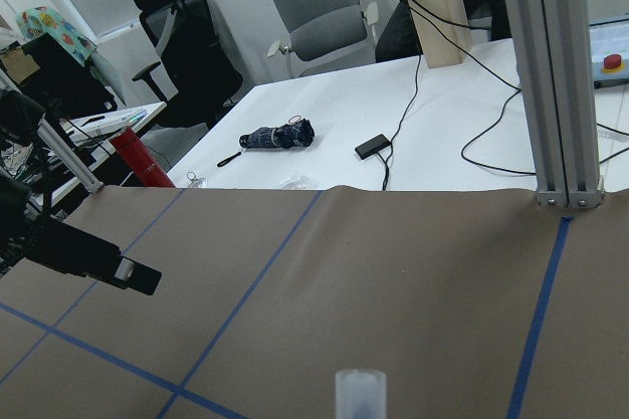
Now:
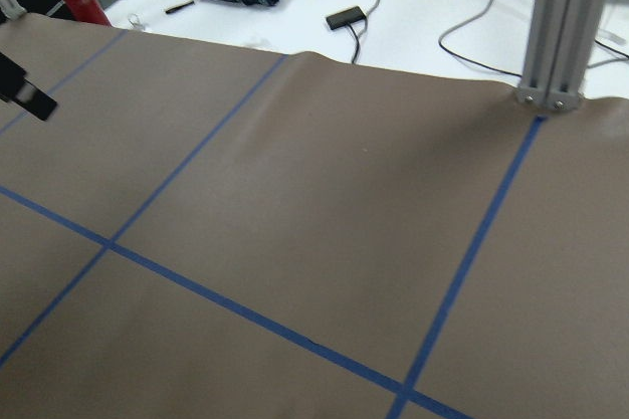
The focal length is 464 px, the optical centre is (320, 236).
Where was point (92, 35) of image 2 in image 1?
[158, 197]
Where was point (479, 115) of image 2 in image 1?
[507, 222]
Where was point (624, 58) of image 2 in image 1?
out of view
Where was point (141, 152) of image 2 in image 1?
[202, 298]
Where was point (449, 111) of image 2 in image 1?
[477, 223]
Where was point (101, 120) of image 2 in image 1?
[167, 272]
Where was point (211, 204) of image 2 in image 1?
[267, 340]
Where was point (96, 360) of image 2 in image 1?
out of view
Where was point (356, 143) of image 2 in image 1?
[394, 265]
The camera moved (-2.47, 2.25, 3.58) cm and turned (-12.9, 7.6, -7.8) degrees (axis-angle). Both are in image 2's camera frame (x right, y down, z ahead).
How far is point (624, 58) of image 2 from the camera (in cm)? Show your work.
Match in image 1: out of view, so can't triangulate
Depth by eye ~ 68.1 cm
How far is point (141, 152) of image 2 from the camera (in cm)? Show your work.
Match in image 1: (202, 298)
Lens distortion: small
With the camera's turn undone = (202, 298) rotated by (12.9, -7.6, 7.8) degrees = (133, 172)
Shift in y = 172 - 152 = 20 px
Pixels from centre = 172 - 236 = -64 px
Depth = (focal length * move down - pixels from centre * move ahead) / shift = (464 * 2.25 - (-64) * 3.58) / 20 = (1044 - (-229.12)) / 20 = 1273.12 / 20 = 63.7 cm
